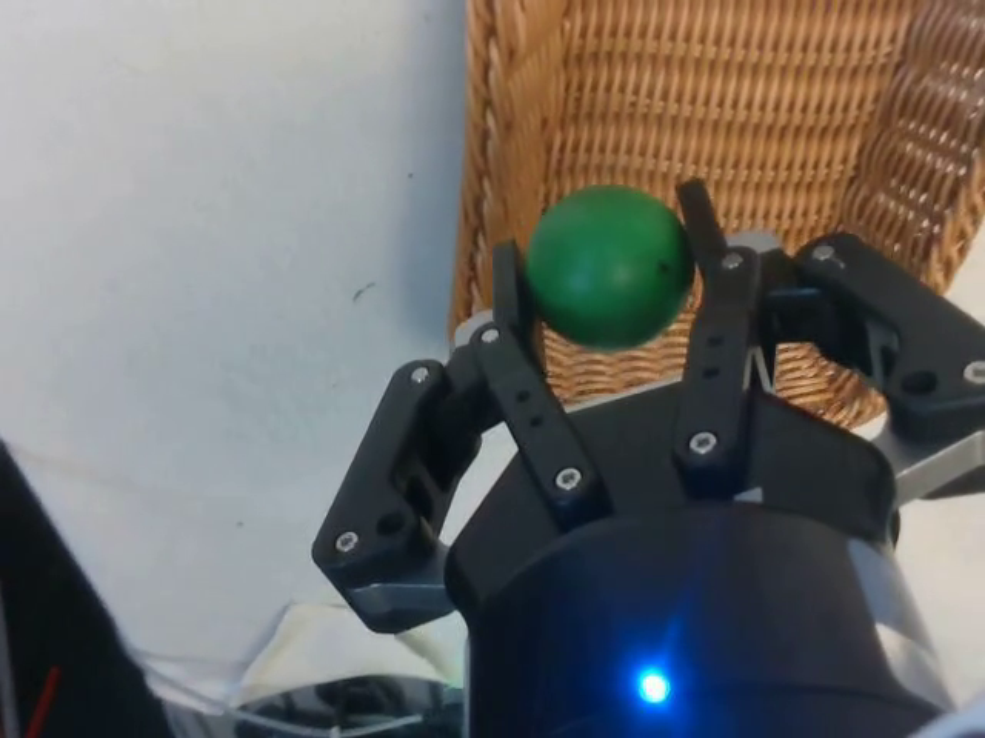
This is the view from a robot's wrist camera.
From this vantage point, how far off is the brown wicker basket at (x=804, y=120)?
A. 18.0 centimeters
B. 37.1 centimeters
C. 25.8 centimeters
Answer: B.
